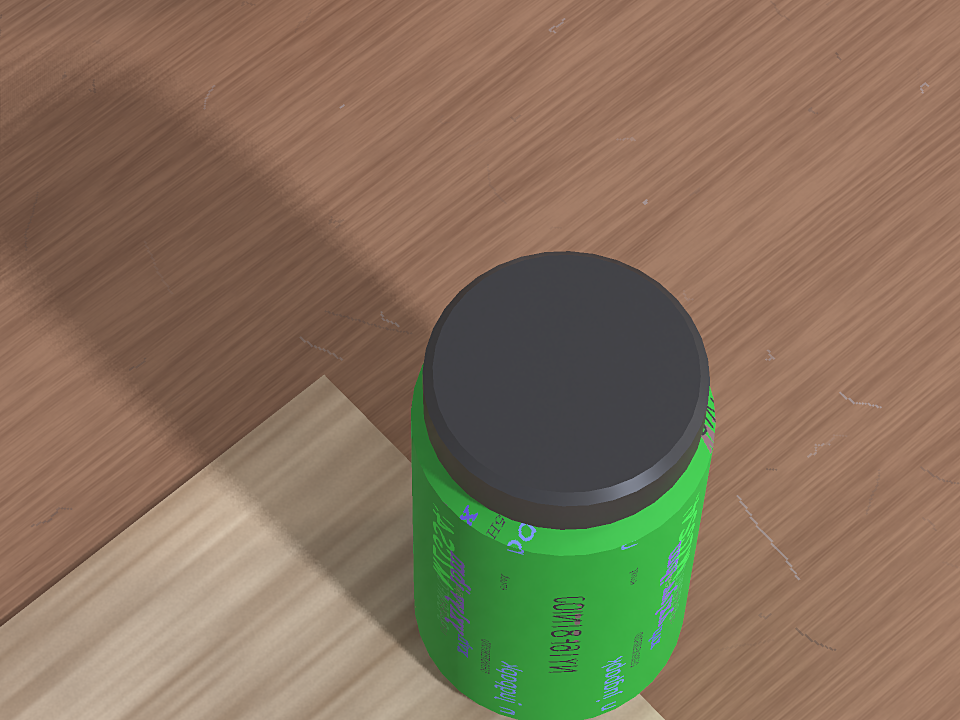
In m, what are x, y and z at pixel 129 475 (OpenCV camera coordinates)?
(-0.083, 0.027, 0.755)

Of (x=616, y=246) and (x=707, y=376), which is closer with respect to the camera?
(x=707, y=376)

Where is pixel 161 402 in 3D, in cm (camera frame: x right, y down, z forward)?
(-7.6, 1.0, 76.4)

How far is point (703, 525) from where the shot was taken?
75.0 cm

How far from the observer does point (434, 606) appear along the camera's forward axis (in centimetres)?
69.6

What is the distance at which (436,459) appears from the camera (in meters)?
0.643

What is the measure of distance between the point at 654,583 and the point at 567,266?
72mm

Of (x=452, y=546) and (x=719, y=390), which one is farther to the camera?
(x=719, y=390)

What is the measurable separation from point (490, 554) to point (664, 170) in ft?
0.587

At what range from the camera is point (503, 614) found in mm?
669

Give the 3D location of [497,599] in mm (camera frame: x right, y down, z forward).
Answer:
(4, 50, 664)

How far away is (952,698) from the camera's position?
731 millimetres

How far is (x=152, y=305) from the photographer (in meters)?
0.776

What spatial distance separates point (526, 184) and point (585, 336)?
0.528 ft

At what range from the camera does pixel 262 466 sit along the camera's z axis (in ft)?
2.475

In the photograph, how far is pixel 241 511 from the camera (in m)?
0.749

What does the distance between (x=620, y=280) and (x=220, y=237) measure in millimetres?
170

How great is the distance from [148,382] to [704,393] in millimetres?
182

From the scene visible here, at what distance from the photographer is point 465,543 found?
2.129 feet

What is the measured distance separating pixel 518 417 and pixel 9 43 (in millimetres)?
241

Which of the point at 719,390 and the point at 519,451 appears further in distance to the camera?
the point at 719,390
